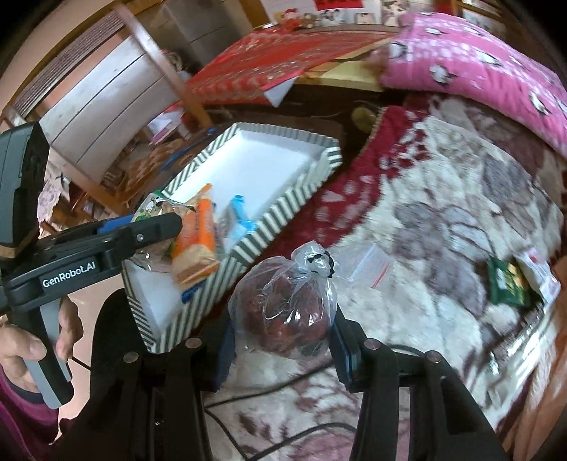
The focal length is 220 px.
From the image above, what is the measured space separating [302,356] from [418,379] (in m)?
0.055

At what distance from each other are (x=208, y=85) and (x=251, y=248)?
3.107 feet

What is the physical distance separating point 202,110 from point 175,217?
1.499ft

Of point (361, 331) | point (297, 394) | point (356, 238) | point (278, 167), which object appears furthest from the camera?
point (278, 167)

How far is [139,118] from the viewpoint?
37.5 centimetres

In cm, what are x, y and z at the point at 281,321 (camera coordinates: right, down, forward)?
(0.0, 3.3, 8.9)

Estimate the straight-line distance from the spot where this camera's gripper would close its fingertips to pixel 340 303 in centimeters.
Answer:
9.1

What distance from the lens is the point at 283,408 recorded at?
164 millimetres

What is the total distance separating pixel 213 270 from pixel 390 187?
8.92 inches

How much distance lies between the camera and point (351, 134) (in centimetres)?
54.4

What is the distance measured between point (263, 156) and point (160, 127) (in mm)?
1764

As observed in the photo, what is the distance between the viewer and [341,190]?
26.7 centimetres

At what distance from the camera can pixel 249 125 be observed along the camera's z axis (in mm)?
342

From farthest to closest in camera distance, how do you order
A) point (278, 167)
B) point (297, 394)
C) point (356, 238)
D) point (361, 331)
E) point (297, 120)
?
1. point (297, 120)
2. point (278, 167)
3. point (356, 238)
4. point (297, 394)
5. point (361, 331)

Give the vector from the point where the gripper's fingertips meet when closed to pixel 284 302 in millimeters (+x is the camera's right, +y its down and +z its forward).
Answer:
(1, -11, -37)

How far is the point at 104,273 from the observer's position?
0.086 m

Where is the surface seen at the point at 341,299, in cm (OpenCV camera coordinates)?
(5.9, 5.2, 19.9)

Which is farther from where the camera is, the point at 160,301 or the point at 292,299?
the point at 160,301

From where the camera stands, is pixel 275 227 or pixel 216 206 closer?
pixel 275 227

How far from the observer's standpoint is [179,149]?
0.493 m

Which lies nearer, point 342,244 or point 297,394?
point 297,394

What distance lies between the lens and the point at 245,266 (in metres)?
0.231

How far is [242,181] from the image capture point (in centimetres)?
31.4

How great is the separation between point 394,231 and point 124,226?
0.228 metres

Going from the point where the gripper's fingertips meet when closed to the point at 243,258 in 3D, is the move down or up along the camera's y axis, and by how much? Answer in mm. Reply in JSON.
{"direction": "up", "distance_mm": 22}

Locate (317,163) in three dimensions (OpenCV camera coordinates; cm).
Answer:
(4.1, -9.0, 22.7)

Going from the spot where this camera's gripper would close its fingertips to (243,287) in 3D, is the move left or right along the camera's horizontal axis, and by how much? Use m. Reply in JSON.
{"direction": "left", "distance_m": 0.019}
